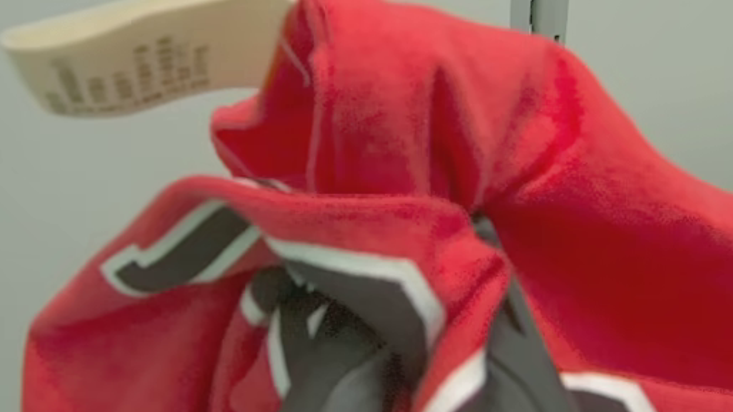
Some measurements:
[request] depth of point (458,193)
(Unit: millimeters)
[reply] approximately 87 mm
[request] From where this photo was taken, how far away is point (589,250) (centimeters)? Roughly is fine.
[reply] approximately 9 cm
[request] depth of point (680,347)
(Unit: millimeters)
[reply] approximately 99 mm
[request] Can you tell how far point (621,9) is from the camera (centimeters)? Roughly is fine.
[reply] approximately 78 cm
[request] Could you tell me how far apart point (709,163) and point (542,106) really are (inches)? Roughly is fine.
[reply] approximately 39 in
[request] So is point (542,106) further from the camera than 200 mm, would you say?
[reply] no
